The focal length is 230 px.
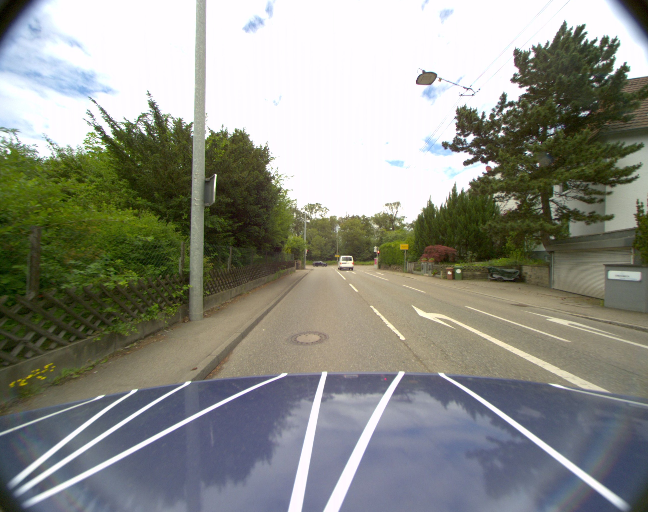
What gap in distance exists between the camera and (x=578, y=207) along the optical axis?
13.1m

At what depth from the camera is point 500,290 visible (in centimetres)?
1257

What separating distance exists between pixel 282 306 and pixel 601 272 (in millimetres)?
12176

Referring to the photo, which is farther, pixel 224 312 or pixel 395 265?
pixel 395 265

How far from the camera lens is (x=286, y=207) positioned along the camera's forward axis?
13.8 m

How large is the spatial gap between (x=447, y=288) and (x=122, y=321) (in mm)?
14798

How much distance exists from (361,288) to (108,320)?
1052cm

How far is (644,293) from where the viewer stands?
647cm

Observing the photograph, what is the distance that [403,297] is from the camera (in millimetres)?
9514

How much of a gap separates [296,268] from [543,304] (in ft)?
66.6

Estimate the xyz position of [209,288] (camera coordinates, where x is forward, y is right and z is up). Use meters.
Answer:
(6.04, -3.07, -0.81)

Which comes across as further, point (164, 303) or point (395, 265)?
point (395, 265)

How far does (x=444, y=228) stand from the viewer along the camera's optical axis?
22.3m

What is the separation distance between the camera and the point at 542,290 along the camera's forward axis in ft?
39.1

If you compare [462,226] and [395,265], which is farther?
[395,265]

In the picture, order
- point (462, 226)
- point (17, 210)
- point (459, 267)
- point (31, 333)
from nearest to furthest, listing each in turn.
point (31, 333) < point (17, 210) < point (459, 267) < point (462, 226)

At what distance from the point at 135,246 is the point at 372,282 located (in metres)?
13.0

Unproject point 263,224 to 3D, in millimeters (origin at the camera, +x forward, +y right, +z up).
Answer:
(10219, -2779, 1510)

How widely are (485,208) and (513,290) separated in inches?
506

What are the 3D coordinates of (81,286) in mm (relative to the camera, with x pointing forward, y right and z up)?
(3616, -3873, -448)

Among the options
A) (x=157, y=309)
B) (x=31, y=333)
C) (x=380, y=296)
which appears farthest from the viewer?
(x=380, y=296)

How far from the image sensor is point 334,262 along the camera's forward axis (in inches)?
2635

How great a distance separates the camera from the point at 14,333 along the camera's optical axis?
2.23 metres
